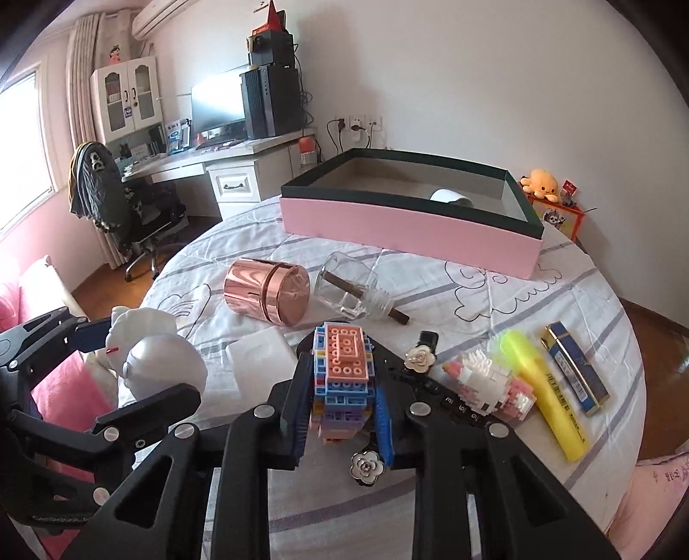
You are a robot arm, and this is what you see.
Judge whether point column 440, row 343 lies more than 350 millimetres away from the camera.
(A) Yes
(B) No
Answer:
(B)
Along the viewing direction, how far away is point column 551, row 231?
(A) 415 millimetres
(B) 293 millimetres
(C) 829 millimetres
(D) 586 millimetres
Answer:
(B)
Guess how far point column 206, row 134 is from the lens.
(A) 1462 millimetres
(B) 839 millimetres
(C) 481 millimetres
Answer:
(A)
Please tell me whether point column 524, row 209 or point column 200, row 307 is farther from the camera.
(A) point column 200, row 307
(B) point column 524, row 209
Answer:
(B)
Are the camera and point column 427, row 158 less than 300 millimetres apart?
(A) Yes
(B) No
Answer:
(B)
Tell me the distance from the camera to point column 141, row 364.
(A) 193 millimetres
(B) 94 millimetres
(C) 46 millimetres
Answer:
(B)
If you stretched a string from point column 524, row 209 straight to point column 440, row 343, how long would it be?
(A) 212 millimetres
(B) 113 millimetres
(C) 398 millimetres
Answer:
(A)
If you measured straight from point column 141, row 364 to point column 200, row 307 with a ruler, what would you get?
(A) 62 millimetres
(B) 15 millimetres
(C) 126 millimetres
(D) 30 millimetres
Answer:
(C)
